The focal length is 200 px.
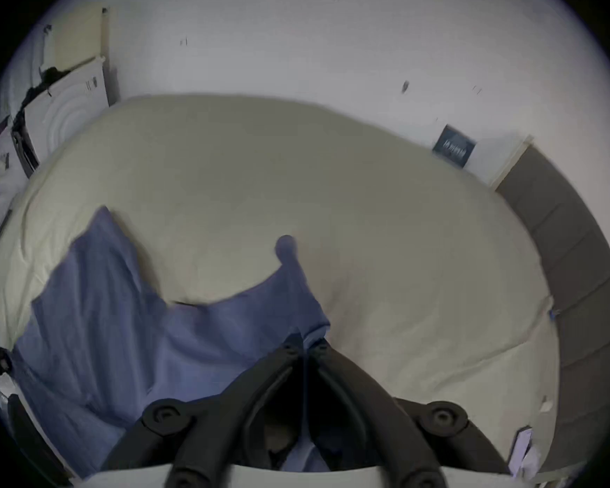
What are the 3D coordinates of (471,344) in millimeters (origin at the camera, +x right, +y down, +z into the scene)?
(276, 166, 224)

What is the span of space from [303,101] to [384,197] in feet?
1.922

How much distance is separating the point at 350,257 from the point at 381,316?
3.89 inches

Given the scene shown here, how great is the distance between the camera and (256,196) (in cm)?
33.8

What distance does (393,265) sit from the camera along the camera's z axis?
0.974 feet

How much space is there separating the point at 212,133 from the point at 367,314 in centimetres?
59.3

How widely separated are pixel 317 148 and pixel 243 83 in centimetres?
54.8

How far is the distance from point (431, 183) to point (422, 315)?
18.66 inches

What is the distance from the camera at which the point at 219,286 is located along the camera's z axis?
230mm

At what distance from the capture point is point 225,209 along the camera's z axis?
1.004 feet

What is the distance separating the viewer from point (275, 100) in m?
0.700

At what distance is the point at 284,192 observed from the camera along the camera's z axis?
0.358 m

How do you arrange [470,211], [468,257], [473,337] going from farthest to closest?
1. [470,211]
2. [468,257]
3. [473,337]

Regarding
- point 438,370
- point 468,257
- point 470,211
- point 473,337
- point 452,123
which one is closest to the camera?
point 438,370

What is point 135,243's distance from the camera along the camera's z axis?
9.25 inches

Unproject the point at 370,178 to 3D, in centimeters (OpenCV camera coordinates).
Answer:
(16.0, -16.3, 45.7)

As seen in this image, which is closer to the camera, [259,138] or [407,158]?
[259,138]

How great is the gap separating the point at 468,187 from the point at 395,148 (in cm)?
36.1

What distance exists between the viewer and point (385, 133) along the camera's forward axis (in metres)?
0.720

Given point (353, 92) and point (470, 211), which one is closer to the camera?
point (470, 211)

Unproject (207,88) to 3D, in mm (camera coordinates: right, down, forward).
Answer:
(-461, -729, 672)

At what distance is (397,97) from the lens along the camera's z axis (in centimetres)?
58.4

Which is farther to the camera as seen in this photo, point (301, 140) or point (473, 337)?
point (301, 140)
